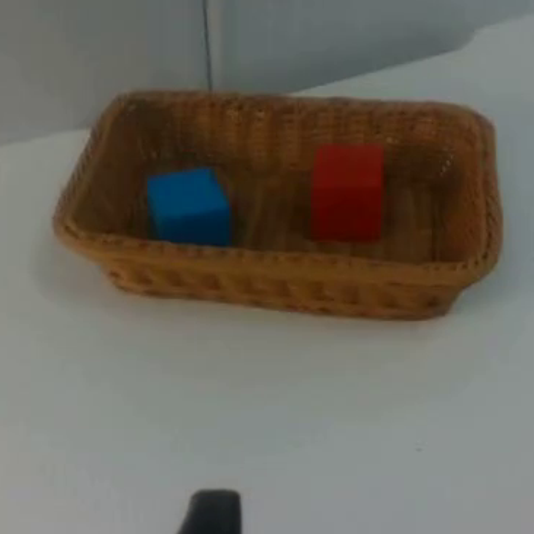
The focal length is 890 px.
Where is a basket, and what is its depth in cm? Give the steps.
Pixel: (276, 291)
Edge pixels: (61, 193), (503, 215)
Apparent size = √((503 − 61)² + (215 − 193)²) = 443 px
Physical size ≈ 29.4 cm
Distance = focal length × physical size / apparent size = 890 × 29.4 / 443 = 59.1 cm
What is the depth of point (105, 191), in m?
0.65
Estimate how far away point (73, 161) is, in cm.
75.9
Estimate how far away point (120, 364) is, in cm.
58.8
